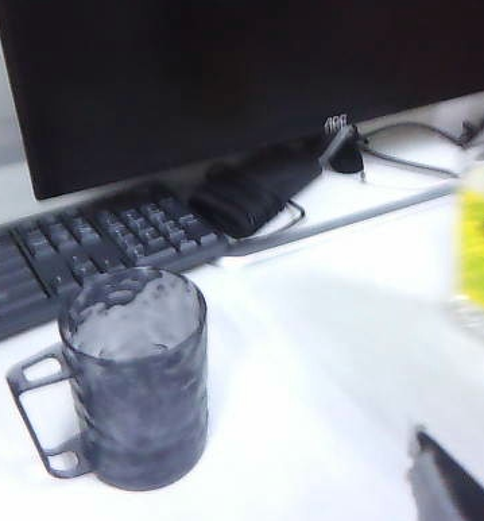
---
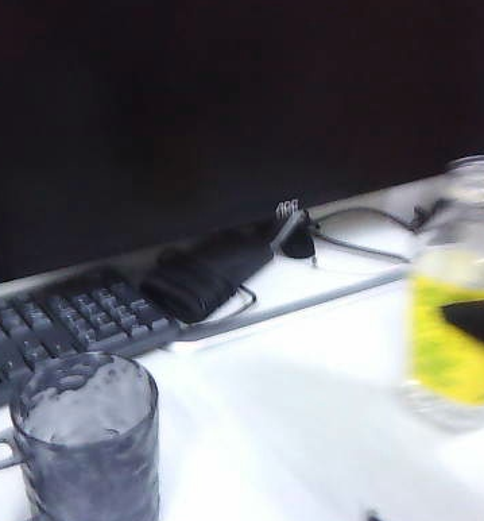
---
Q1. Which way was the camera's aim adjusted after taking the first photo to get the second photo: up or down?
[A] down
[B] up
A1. B

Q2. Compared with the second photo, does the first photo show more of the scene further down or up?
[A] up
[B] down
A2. B

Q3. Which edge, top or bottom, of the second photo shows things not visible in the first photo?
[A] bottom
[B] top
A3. B

